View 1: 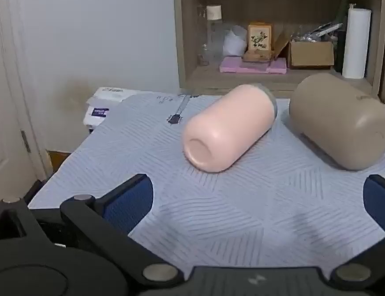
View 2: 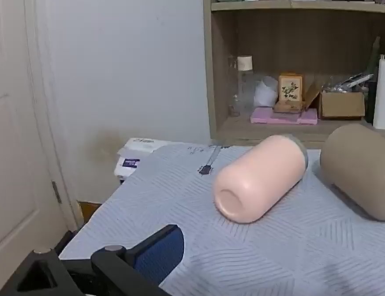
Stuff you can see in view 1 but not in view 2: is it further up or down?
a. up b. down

b

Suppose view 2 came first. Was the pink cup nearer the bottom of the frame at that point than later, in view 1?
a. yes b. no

a

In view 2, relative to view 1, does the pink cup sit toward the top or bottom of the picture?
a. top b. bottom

b

